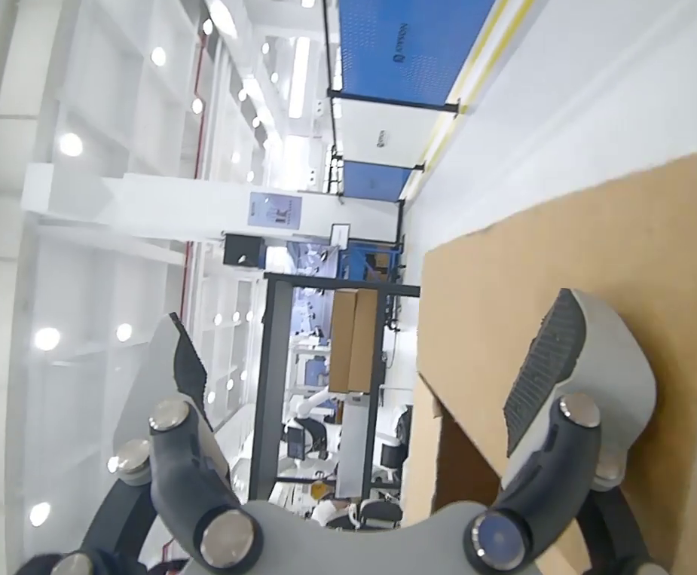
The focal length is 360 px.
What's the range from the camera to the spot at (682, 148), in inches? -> 34.2 in
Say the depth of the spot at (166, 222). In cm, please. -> 485.3 cm
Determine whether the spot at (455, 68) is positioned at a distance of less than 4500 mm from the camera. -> yes
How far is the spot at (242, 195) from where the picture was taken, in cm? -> 483.0 cm
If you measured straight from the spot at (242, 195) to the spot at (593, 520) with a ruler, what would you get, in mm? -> 5107 mm
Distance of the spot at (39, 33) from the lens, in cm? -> 318.9 cm
